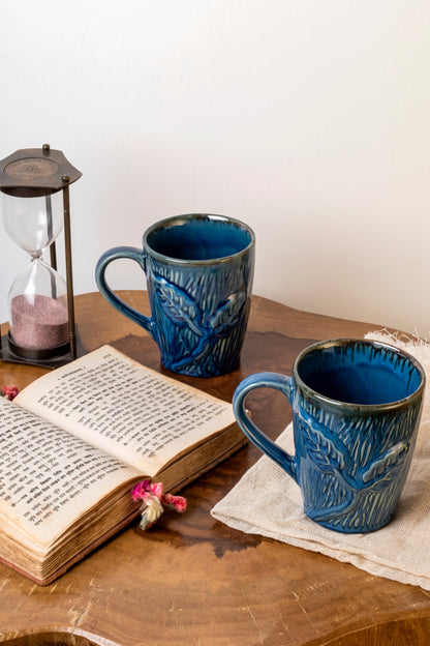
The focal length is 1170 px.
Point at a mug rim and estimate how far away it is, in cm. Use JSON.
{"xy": [350, 404], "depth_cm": 74.9}
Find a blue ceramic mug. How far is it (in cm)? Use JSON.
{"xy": [346, 430], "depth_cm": 75.4}
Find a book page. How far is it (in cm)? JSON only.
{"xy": [126, 408], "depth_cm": 90.8}
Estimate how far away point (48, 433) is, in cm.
86.1
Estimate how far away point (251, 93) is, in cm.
118.5
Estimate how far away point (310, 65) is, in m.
1.142
